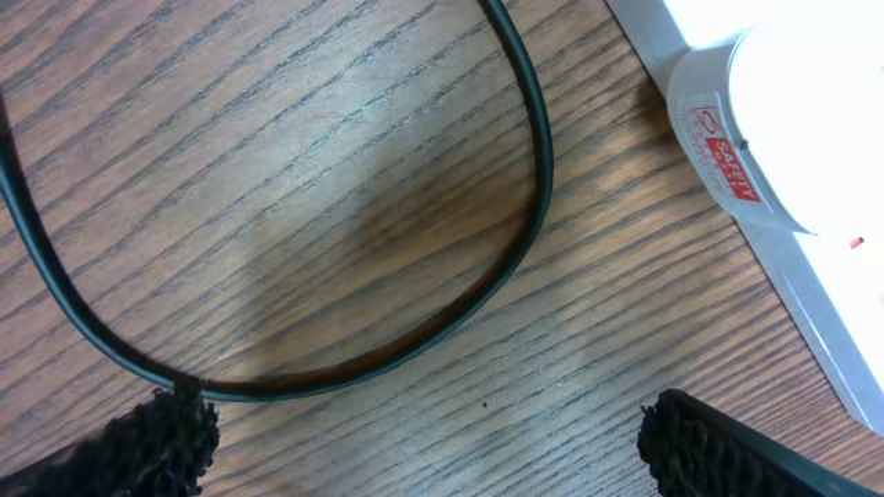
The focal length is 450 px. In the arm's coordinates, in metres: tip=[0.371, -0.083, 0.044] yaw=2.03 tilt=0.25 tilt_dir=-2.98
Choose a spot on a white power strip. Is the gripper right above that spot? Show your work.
White power strip: pixel (823, 274)
Where the gripper would land: (426, 324)
Error right in the picture ≈ 0.109 m
Error up in the picture ≈ 0.022 m
Picture right, in the arm's axes = (cos(yaw), sin(yaw)) = (cos(2.03), sin(2.03)) = (-0.443, 0.896)
Picture up, in the arm's axes = (-sin(yaw), cos(yaw)) = (-0.896, -0.443)
Move = error right · picture right + error up · picture up = 0.109 · (-0.443, 0.896) + 0.022 · (-0.896, -0.443) = (-0.068, 0.088) m
Goal = tip + move = (0.371, -0.083) + (-0.068, 0.088) = (0.303, 0.005) m
Length of the move = √((-0.068)² + 0.088²) = 0.111 m
Lined up (within 0.02 m)? 0.111 ≥ 0.02, so no
